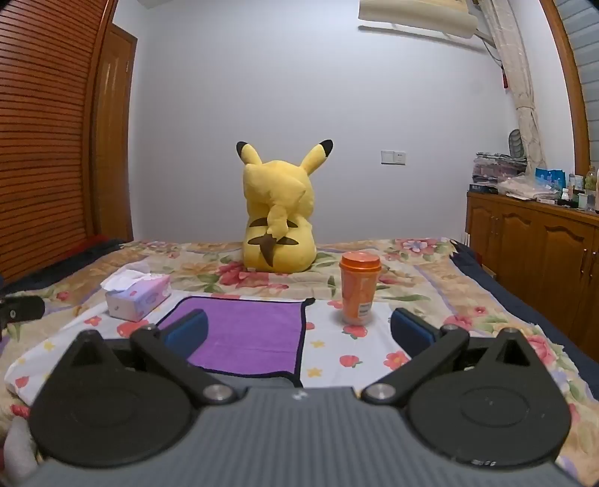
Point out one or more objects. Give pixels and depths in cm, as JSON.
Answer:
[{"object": "wooden cabinet", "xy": [535, 258], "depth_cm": 102.8}, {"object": "towel", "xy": [246, 333], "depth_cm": 49.4}, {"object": "cup", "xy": [357, 286], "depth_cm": 51.1}, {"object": "tissue box", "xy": [137, 297], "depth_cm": 50.1}]

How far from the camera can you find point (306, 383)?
0.37m

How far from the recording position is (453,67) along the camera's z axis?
1.53 meters

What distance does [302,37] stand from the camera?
1.57 metres

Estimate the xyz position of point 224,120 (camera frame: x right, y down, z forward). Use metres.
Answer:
(-0.542, -0.880, 1.749)

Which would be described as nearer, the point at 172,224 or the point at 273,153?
the point at 273,153

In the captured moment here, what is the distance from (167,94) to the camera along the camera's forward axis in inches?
67.22

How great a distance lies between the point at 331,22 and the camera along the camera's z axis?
5.006 ft

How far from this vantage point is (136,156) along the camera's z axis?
1.83 m

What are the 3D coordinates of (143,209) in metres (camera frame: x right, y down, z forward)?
(-1.254, -0.291, 1.937)

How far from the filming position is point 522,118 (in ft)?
4.02

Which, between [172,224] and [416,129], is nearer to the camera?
[416,129]

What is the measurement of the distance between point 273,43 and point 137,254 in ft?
5.47

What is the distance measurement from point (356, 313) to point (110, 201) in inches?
76.36

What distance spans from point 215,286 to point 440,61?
2111mm

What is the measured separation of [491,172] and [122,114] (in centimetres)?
270.8

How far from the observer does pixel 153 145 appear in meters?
1.81
